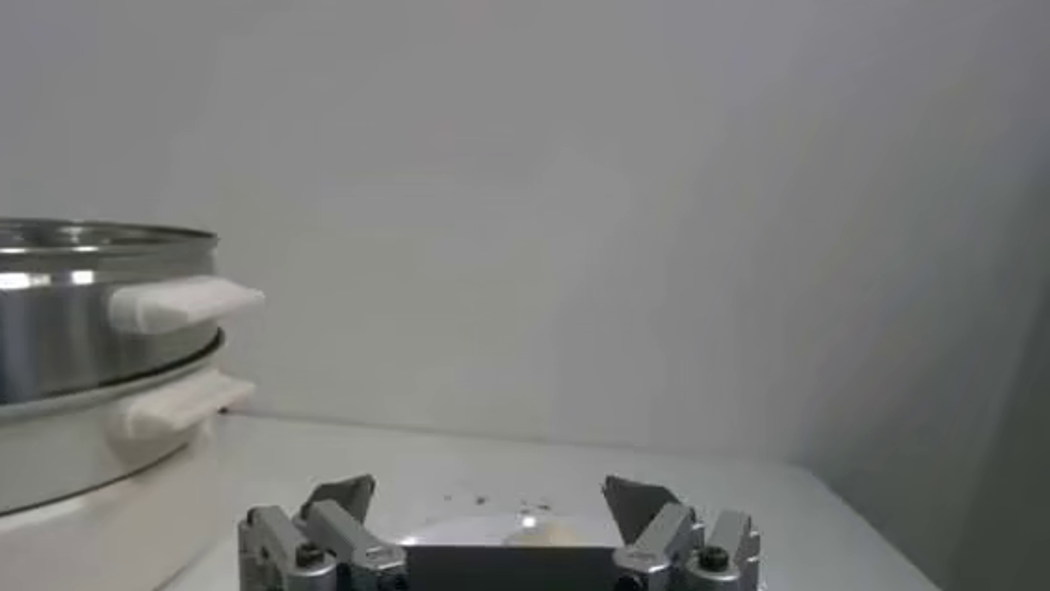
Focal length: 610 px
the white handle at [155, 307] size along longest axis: 92 millimeters.
